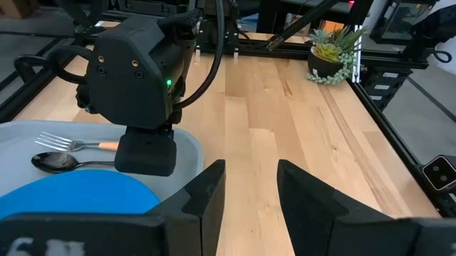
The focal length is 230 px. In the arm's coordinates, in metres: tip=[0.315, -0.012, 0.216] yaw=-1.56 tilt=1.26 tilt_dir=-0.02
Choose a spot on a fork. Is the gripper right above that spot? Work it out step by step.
Fork: pixel (55, 142)
Where the gripper would land: below the image
Offset right in the image: about -0.287 m
Offset up in the image: about 0.216 m
Image right, in the arm's axes = (cos(yaw), sin(yaw)) = (cos(-1.56), sin(-1.56)) = (0.011, -1.000)
Image up, in the arm's axes = (-sin(yaw), cos(yaw)) = (1.000, 0.011)
Move = offset right * image right + offset up * image up = -0.287 * (0.011, -1.000) + 0.216 * (1.000, 0.011) = (0.213, 0.289) m
Target = tip + move = (0.315, -0.012) + (0.213, 0.289) = (0.528, 0.277) m
Length of the move = sqrt(0.213^2 + 0.289^2) = 0.359 m
Lined up (within 0.02 m)? 0.359 >= 0.02, so no
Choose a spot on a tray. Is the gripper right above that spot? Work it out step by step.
Tray: pixel (19, 131)
Where the gripper would land: below the image
Offset right in the image: about -0.344 m
Offset up in the image: about 0.223 m
Image right, in the arm's axes = (cos(yaw), sin(yaw)) = (cos(-1.56), sin(-1.56)) = (0.011, -1.000)
Image up, in the arm's axes = (-sin(yaw), cos(yaw)) = (1.000, 0.011)
Move = offset right * image right + offset up * image up = -0.344 * (0.011, -1.000) + 0.223 * (1.000, 0.011) = (0.219, 0.346) m
Target = tip + move = (0.315, -0.012) + (0.219, 0.346) = (0.534, 0.334) m
Length of the move = sqrt(0.219^2 + 0.346^2) = 0.409 m
Lined up (within 0.02 m)? 0.409 >= 0.02, so no
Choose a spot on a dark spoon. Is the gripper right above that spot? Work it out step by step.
Dark spoon: pixel (53, 162)
Where the gripper would land: below the image
Offset right in the image: about -0.258 m
Offset up in the image: about 0.165 m
Image right, in the arm's axes = (cos(yaw), sin(yaw)) = (cos(-1.56), sin(-1.56)) = (0.011, -1.000)
Image up, in the arm's axes = (-sin(yaw), cos(yaw)) = (1.000, 0.011)
Move = offset right * image right + offset up * image up = -0.258 * (0.011, -1.000) + 0.165 * (1.000, 0.011) = (0.162, 0.260) m
Target = tip + move = (0.315, -0.012) + (0.162, 0.260) = (0.477, 0.248) m
Length of the move = sqrt(0.162^2 + 0.260^2) = 0.306 m
Lined up (within 0.02 m)? 0.306 >= 0.02, so no
